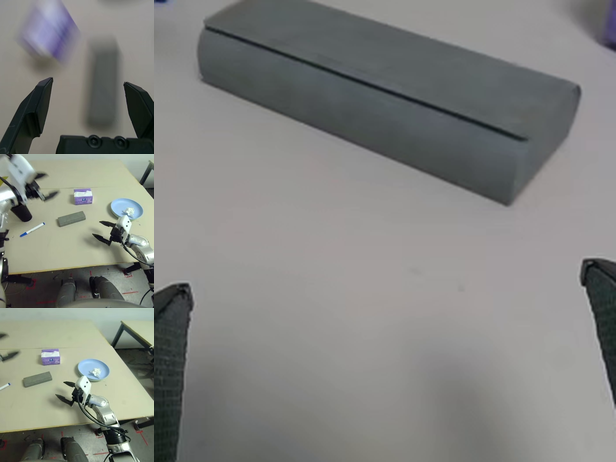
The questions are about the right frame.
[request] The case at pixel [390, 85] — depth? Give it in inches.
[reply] 11 inches
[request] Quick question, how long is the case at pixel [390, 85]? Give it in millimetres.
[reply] 162 millimetres
